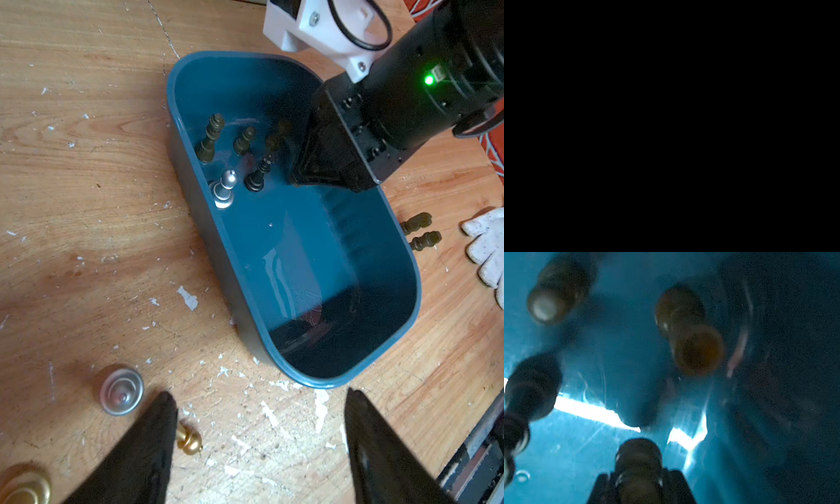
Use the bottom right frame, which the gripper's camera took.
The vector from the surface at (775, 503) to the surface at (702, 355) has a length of 1.8 inches.
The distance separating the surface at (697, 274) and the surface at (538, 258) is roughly 2.1 inches.
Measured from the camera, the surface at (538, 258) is 3.5 inches away.
